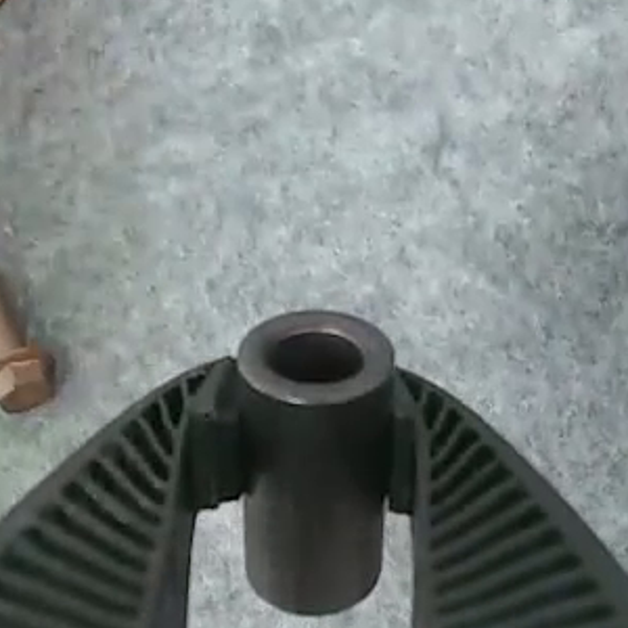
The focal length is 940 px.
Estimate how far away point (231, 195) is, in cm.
26.6
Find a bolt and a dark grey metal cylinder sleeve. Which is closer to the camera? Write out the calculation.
Bolt: at (19, 373), depth ≈ 25.1 cm
Dark grey metal cylinder sleeve: at (321, 503), depth ≈ 12.0 cm
Depths: 12.0 < 25.1
Answer: dark grey metal cylinder sleeve
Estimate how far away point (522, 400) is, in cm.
22.2
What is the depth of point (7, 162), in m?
0.297
